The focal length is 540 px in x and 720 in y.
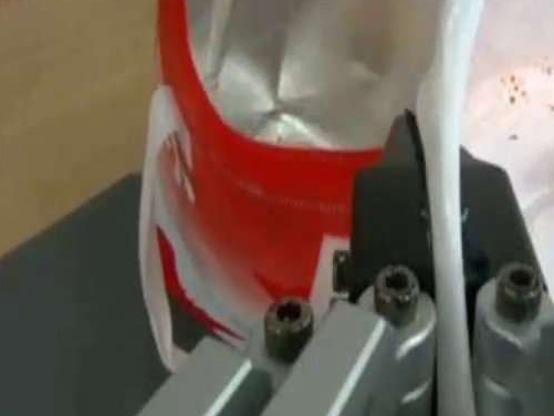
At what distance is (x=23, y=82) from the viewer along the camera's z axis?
624mm

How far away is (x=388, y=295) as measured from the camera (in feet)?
0.313

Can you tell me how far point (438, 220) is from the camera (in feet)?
0.354

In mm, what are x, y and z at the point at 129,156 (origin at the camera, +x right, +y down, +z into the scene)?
(-149, -41, 590)

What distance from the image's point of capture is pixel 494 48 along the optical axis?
0.628 ft

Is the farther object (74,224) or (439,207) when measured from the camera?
(74,224)

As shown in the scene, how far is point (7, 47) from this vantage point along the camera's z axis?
64.8 centimetres

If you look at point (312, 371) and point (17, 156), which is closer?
point (312, 371)

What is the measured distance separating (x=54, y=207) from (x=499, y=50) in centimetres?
46.1

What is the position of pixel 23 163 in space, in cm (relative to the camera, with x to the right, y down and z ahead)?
(-24.2, -3.4, 56.9)

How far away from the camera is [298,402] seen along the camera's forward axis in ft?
0.252

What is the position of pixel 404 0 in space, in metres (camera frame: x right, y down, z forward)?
(0.121, -0.148, 0.490)

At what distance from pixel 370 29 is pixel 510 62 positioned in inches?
13.12

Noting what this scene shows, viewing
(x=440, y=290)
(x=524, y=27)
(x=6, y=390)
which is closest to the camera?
(x=440, y=290)

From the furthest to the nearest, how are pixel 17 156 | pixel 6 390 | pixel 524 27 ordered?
pixel 17 156
pixel 6 390
pixel 524 27

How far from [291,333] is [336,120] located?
48.3 centimetres

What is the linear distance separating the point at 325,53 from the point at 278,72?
5.5cm

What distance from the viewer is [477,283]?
10.1cm

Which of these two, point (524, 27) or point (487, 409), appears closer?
point (487, 409)

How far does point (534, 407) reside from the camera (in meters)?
0.089

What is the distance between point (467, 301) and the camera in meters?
0.103

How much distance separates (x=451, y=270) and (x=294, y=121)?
0.489 m

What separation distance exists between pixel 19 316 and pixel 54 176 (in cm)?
12.0
